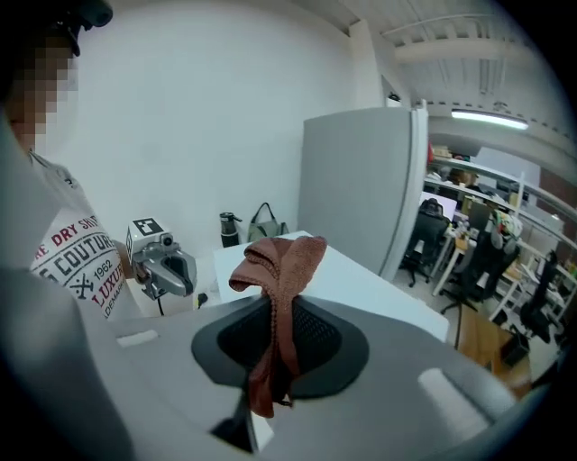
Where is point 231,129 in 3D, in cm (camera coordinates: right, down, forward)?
(-27.6, -49.0, 56.4)

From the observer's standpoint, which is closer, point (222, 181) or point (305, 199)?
point (222, 181)

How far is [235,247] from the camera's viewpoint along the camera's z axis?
1.211 feet

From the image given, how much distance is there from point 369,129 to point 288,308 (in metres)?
0.627

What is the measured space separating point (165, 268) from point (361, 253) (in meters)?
0.665

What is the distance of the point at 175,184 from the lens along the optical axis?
0.523 m

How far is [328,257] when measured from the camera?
1.112 feet

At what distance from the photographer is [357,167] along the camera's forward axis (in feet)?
1.621

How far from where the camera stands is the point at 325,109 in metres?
0.761

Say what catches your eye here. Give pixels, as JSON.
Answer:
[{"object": "cloth", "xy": [280, 261]}]

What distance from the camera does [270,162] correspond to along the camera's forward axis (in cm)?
72.5

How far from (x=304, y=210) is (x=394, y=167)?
497 millimetres

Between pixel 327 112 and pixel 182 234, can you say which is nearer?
pixel 182 234

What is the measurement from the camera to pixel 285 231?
2.485 ft

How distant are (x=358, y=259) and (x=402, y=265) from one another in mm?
1939

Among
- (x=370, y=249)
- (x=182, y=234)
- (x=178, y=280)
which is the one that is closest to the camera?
(x=178, y=280)

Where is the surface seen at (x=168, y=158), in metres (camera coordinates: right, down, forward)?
(-0.545, -0.316, 0.468)

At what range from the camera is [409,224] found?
1.240 ft
